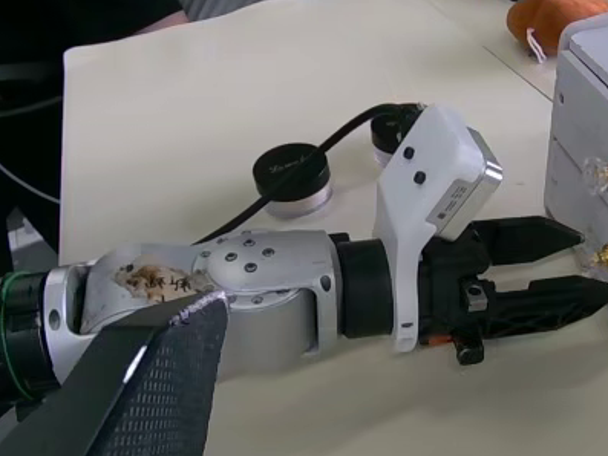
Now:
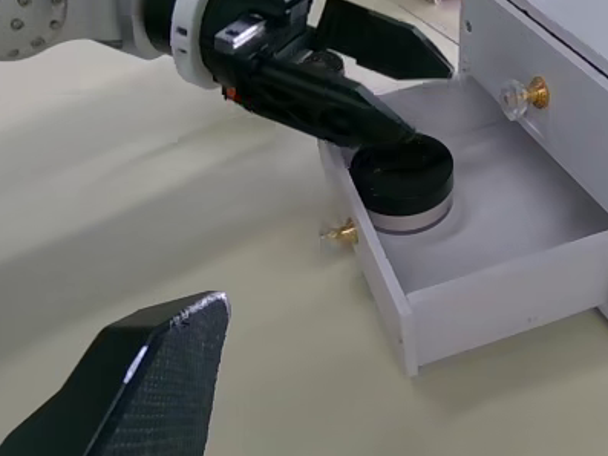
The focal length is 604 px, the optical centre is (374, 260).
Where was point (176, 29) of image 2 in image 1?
moved
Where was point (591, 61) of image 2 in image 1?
out of view
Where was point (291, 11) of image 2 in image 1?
moved
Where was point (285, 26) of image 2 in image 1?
moved
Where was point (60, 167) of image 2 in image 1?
[176, 195]
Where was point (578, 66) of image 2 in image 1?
out of view
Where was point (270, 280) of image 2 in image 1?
hidden
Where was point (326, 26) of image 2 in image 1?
moved
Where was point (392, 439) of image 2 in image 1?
out of view
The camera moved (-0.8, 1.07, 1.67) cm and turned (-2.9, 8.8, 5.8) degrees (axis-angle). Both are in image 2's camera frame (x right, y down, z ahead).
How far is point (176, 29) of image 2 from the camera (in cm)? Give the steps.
In image 1: it moved, so can't triangulate
Depth by eye ≈ 26.8 cm
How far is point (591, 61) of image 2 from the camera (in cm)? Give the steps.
In image 1: out of view, so can't triangulate
Depth by eye ≈ 22.7 cm
